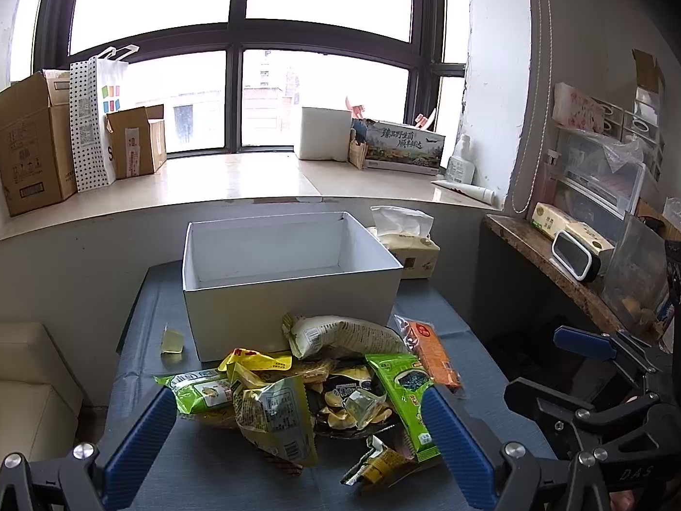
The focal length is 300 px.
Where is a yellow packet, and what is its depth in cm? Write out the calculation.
Location: (256, 361)
Opposite edges: (223, 360), (291, 358)
Apparent span = √((291 − 223)² + (360 − 358)²) = 68 px
Real span ≈ 7.2 cm
Distance from the camera = focal length × real span ÷ apparent span = 300 × 7.2 ÷ 68 = 31.8 cm
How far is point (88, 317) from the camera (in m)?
0.621
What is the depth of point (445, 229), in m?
0.688
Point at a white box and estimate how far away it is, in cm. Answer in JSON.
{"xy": [248, 272], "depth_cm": 55.7}
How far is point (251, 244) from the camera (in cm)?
52.6
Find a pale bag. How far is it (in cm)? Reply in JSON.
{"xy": [97, 92], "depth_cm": 49.9}
